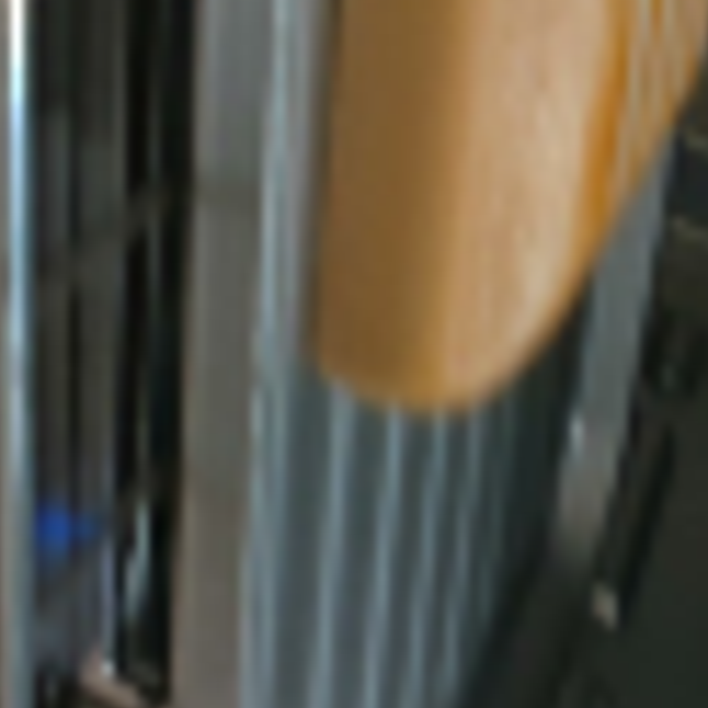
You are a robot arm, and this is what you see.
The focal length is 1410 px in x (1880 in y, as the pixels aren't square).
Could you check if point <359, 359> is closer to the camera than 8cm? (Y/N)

N

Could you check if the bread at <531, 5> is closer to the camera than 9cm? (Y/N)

N

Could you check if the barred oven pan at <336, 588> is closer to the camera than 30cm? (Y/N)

Y

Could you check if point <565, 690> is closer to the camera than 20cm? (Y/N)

N

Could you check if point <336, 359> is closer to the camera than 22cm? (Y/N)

Y

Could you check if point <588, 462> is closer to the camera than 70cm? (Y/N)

Y

